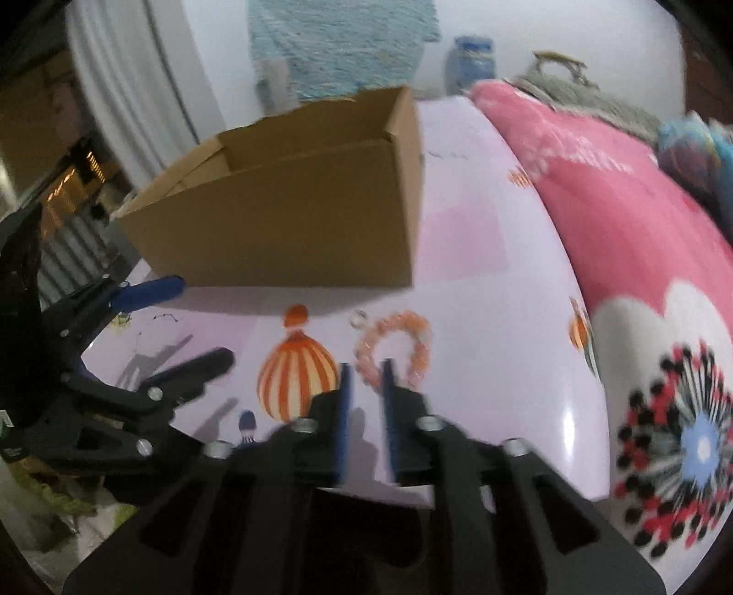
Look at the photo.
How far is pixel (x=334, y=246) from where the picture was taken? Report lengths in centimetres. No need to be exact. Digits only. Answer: 19
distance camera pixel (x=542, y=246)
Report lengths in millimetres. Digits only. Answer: 183
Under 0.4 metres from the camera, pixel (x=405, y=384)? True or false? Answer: True
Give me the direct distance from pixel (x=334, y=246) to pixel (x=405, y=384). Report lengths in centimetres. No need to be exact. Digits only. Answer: 10
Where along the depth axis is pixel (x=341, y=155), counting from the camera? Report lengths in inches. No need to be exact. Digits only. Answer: 5
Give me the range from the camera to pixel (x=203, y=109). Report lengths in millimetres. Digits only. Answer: 1249
